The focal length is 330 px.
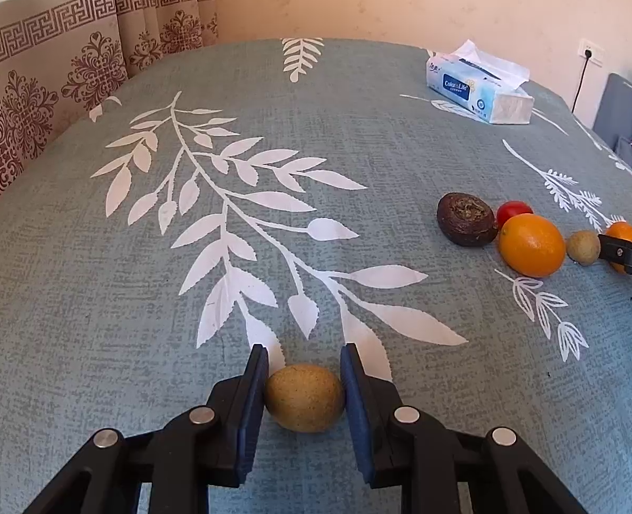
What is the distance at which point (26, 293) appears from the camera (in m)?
0.14

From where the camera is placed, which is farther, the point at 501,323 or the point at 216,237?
the point at 216,237

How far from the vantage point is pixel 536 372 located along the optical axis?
0.426ft

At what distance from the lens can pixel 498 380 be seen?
12.8 cm

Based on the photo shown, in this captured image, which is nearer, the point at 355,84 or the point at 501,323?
the point at 501,323

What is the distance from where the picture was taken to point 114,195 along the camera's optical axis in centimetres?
19.9

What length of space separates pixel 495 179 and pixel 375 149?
4.19 inches

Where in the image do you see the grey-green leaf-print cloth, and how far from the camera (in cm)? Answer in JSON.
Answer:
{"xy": [149, 292], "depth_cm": 15.3}

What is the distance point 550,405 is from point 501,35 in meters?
1.33

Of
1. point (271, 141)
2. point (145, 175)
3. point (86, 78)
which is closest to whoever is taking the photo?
point (145, 175)

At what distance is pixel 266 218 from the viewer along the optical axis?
19.4 cm

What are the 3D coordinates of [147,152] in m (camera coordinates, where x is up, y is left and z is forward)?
(0.088, 0.139, 0.235)

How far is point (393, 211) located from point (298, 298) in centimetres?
9.0

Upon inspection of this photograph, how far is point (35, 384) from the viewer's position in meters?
0.10

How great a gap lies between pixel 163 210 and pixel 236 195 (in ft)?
0.16

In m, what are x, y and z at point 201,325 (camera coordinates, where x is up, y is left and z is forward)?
(-0.032, 0.053, 0.142)

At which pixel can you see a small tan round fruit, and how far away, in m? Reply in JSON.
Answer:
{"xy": [305, 398], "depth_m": 0.097}

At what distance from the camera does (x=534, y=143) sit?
302 mm

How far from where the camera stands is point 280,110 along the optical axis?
29.8cm
